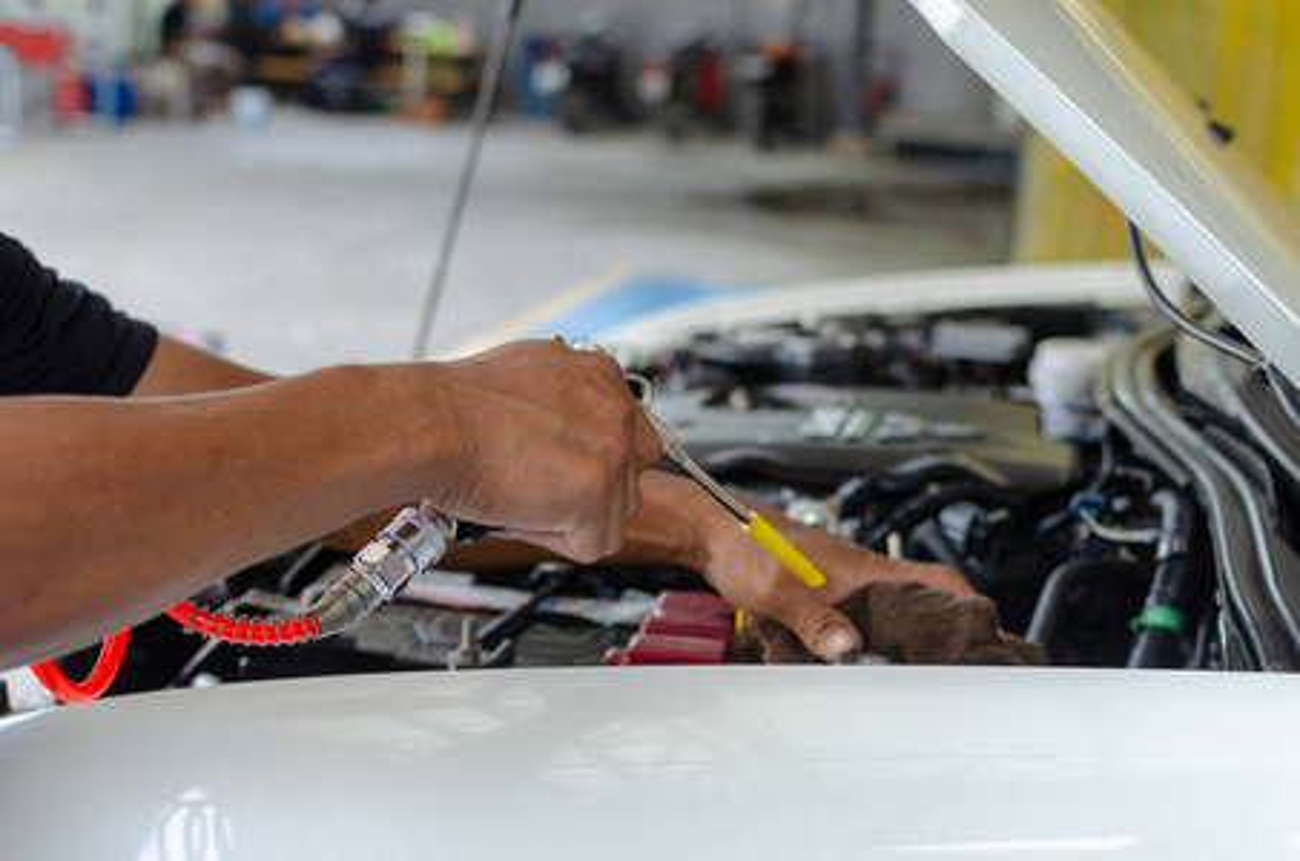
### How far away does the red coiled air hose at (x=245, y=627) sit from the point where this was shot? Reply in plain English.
From the viewpoint of this photo, the red coiled air hose at (x=245, y=627) is 1.15 metres away.

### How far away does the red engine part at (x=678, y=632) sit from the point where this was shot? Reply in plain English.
From the viewpoint of this photo, the red engine part at (x=678, y=632) is 1.36 metres away.

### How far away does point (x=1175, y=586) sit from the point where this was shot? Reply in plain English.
From the viewpoint of this photo, point (x=1175, y=586) is 1.41 metres away.

